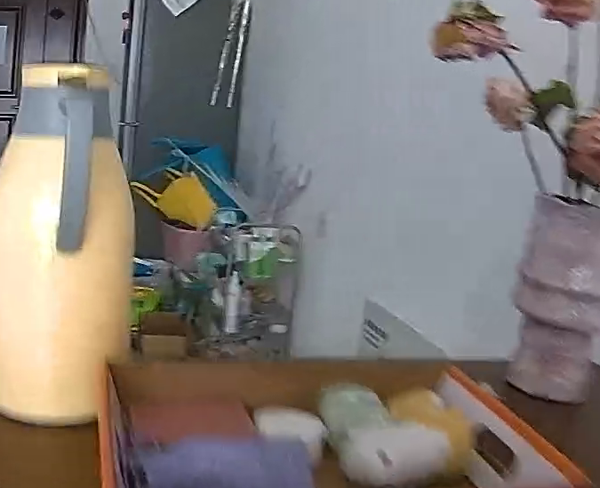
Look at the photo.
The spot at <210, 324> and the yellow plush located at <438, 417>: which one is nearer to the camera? yellow plush located at <438, 417>
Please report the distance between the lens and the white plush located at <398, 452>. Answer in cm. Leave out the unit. 49.3
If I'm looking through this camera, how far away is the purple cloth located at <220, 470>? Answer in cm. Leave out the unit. 43.8
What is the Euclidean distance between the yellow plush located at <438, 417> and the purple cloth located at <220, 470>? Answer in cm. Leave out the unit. 19.6
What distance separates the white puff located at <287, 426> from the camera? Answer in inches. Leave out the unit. 20.8
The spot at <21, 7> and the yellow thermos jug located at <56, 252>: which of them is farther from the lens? spot at <21, 7>
